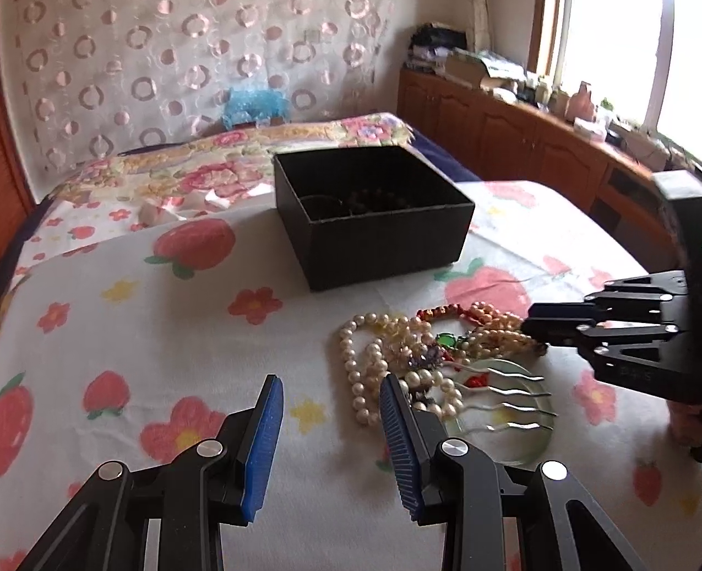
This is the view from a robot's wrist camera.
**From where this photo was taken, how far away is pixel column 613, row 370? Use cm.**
13.9 centimetres

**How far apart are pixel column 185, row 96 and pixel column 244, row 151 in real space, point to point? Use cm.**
90.5 centimetres

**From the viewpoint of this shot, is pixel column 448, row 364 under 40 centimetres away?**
yes

